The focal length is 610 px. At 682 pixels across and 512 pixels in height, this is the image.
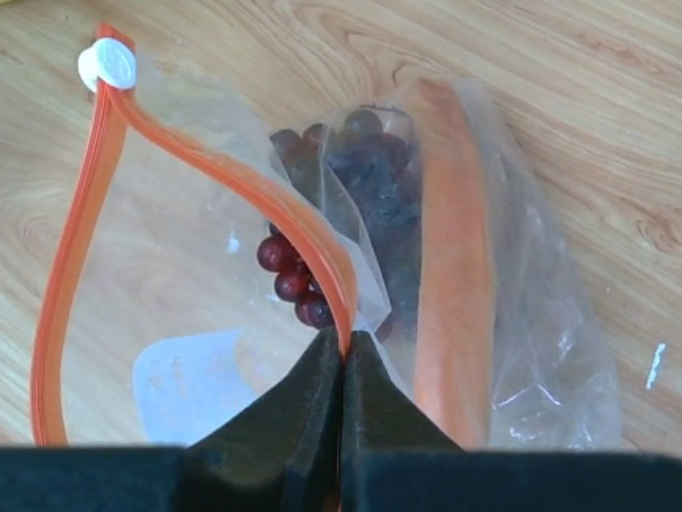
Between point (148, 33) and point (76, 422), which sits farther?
point (148, 33)

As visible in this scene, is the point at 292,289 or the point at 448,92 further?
the point at 448,92

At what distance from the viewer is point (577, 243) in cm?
33.9

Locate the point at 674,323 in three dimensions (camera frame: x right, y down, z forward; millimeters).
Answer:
(182, 37, 324)

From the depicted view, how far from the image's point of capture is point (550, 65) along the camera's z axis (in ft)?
1.169

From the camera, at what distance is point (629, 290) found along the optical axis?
331 millimetres

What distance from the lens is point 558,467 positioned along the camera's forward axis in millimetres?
32

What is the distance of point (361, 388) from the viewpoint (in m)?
0.103

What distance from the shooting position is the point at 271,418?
0.090 metres

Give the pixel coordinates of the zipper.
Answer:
(68, 270)

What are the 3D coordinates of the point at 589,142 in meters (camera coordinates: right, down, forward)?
(0.143, -0.065, 0.346)

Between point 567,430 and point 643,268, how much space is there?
0.099 metres

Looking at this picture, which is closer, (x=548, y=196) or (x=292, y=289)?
(x=292, y=289)

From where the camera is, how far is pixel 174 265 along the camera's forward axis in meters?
0.384

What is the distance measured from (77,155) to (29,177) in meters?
0.036

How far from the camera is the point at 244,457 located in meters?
0.074

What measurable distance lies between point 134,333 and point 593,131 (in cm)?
29.9
